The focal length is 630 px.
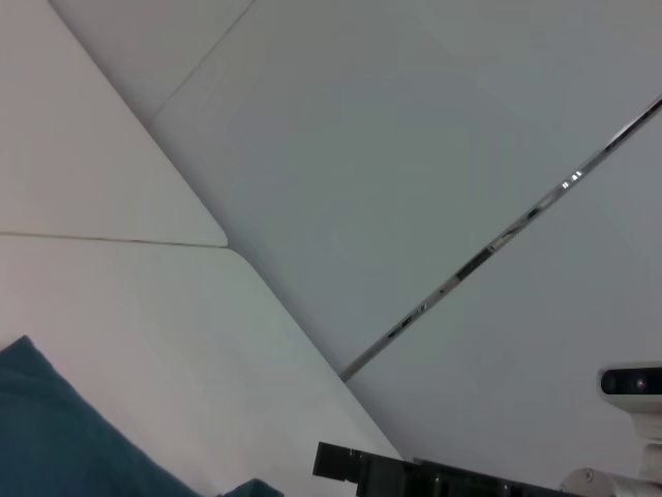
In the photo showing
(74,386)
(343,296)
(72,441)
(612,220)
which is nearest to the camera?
(72,441)

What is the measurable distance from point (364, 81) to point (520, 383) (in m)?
0.35

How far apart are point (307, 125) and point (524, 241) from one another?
26.0 cm

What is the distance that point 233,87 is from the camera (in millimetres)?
725

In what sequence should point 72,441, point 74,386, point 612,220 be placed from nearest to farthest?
point 72,441 < point 74,386 < point 612,220

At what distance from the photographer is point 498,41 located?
0.62 metres

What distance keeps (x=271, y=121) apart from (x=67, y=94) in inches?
8.35

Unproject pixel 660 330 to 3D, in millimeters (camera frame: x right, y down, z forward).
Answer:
(309, 72, 585)

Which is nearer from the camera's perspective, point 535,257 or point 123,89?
point 535,257

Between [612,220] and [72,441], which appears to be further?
[612,220]

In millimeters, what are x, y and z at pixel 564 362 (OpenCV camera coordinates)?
(231, 107, 613)

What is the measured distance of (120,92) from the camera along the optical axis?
0.78 meters

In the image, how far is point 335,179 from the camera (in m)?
0.68

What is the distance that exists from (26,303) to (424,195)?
398 millimetres

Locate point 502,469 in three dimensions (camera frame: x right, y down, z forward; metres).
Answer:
(0.177, 0.217, 0.634)

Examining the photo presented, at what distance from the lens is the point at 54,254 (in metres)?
0.44

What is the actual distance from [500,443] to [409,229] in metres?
0.23

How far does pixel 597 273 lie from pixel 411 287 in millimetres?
177

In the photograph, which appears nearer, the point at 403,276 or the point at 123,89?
the point at 403,276

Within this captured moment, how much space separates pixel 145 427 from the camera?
1.270ft

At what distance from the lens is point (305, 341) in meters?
0.67

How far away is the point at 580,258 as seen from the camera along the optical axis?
1.984ft

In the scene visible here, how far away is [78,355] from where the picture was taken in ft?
1.27
